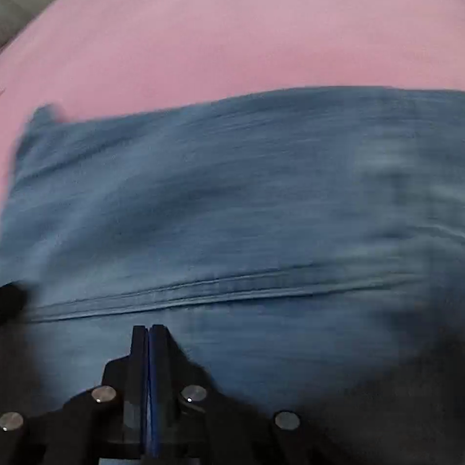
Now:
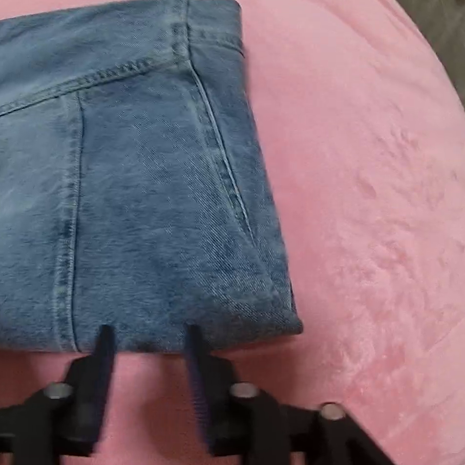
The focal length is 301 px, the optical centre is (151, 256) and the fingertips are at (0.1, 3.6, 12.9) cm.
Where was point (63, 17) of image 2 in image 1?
[163, 124]
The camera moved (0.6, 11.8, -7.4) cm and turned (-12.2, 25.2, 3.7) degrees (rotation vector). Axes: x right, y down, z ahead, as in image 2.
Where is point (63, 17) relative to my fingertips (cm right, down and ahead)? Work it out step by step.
Same point in image 1: (163, 124)
Lens distortion: too large to triangulate
Depth by eye ≈ 18.3 cm
Right of the camera ≈ -7.3 cm
Down from the camera ≈ -19.8 cm
Offset = (right, down, depth) - fingertips = (-7.3, -19.8, 18.3) - (0.1, 3.6, 12.9) = (-7.4, -23.4, 5.4) cm
Would the fingertips close on that exact spot? no
